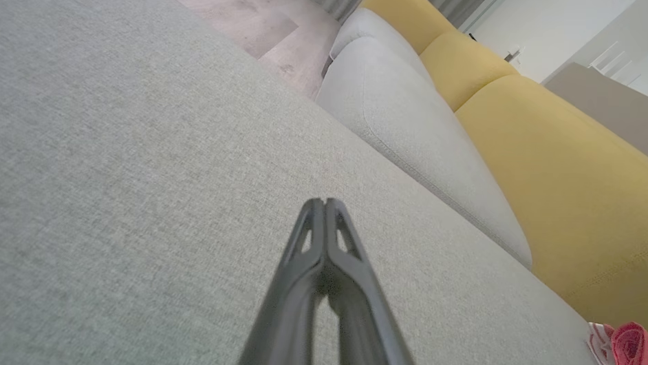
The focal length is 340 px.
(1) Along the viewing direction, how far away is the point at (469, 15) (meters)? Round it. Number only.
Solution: 3.27
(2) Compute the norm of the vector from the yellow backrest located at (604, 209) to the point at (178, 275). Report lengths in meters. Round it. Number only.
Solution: 0.94
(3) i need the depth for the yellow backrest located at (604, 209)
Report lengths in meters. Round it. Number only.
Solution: 0.76
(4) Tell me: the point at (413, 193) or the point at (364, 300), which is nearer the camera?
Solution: point at (364, 300)
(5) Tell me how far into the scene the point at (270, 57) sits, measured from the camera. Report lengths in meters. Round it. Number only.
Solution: 1.49
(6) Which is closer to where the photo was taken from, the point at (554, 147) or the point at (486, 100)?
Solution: point at (554, 147)
